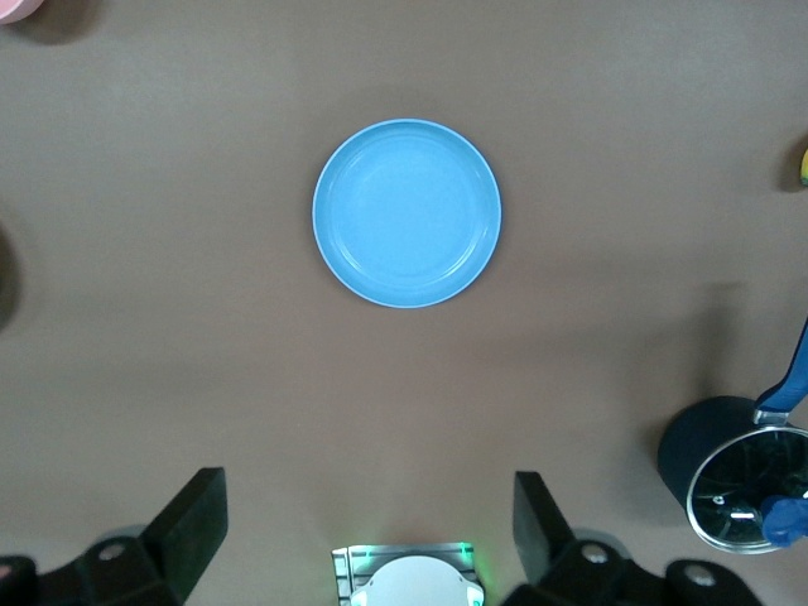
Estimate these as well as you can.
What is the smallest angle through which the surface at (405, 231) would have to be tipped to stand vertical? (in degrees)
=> 89
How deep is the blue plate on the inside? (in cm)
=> 1.2
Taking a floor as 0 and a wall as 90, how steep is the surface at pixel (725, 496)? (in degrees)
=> 9
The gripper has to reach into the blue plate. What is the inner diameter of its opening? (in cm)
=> 18.8
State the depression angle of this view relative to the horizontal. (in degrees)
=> 73
